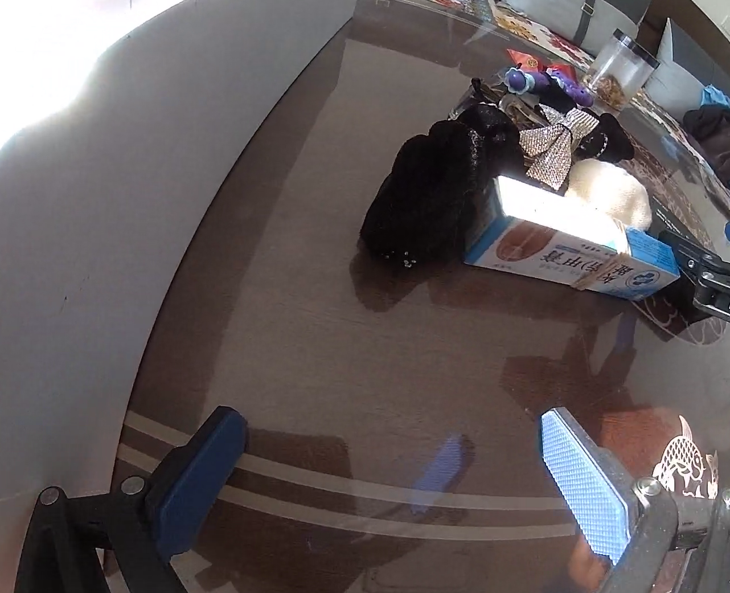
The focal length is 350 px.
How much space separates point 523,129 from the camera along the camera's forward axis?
181 millimetres

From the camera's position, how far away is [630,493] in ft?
0.176

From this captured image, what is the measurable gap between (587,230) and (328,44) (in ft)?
0.868

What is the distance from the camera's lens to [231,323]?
131mm

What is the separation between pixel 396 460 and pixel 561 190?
6.44 inches

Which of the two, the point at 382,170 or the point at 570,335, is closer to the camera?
the point at 570,335

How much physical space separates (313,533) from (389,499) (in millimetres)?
31

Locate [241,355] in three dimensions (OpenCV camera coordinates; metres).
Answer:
(-0.047, 0.022, 0.126)

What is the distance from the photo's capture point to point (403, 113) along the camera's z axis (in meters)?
0.217

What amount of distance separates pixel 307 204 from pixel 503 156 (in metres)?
0.100

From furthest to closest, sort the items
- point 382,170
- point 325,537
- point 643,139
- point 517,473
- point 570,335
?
point 643,139 > point 382,170 > point 570,335 > point 517,473 > point 325,537

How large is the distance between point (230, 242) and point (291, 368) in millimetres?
63

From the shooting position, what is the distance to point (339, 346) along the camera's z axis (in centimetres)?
13.6

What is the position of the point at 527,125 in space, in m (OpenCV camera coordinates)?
(0.098, -0.107, 0.181)

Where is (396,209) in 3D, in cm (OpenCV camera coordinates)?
(1.2, -3.3, 13.1)

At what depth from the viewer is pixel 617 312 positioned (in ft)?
0.584

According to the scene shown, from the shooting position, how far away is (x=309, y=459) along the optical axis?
115 millimetres

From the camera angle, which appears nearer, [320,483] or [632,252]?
[320,483]

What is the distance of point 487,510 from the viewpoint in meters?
0.115

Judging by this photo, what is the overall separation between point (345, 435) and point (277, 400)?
0.028 meters

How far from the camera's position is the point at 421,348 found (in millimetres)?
142

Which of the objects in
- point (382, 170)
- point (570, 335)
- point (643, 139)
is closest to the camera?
point (570, 335)
